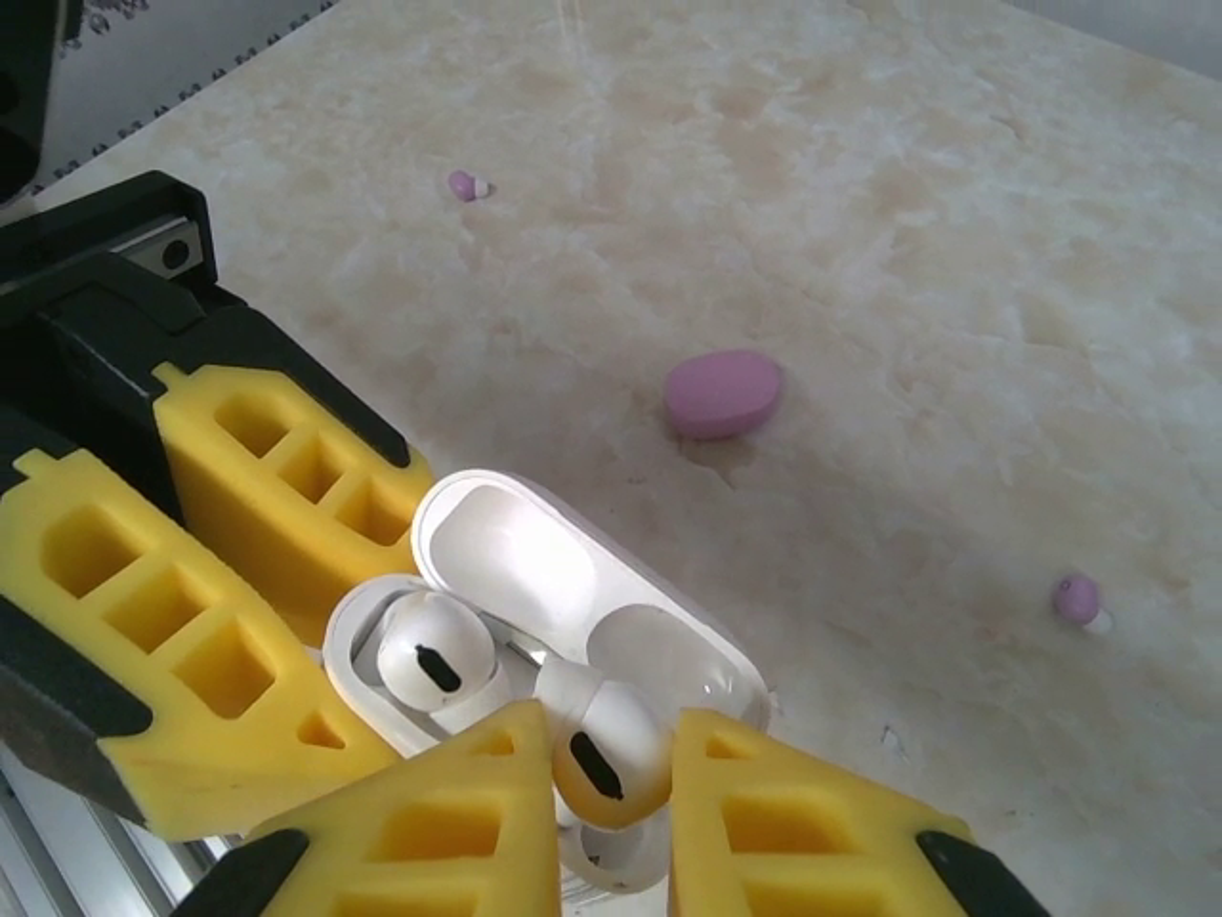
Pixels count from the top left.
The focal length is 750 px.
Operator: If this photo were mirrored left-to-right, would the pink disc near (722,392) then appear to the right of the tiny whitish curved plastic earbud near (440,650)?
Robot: no
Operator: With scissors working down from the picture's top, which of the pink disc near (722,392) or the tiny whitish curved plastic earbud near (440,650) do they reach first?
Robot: the pink disc
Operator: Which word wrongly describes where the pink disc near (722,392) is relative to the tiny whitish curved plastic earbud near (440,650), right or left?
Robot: left
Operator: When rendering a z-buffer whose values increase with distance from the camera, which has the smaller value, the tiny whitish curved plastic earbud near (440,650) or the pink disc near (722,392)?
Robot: the tiny whitish curved plastic earbud
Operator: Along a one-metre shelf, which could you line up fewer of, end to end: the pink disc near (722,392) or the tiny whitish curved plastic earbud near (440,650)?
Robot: the pink disc
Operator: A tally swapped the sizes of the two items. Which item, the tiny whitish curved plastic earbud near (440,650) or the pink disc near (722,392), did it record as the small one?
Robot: the pink disc
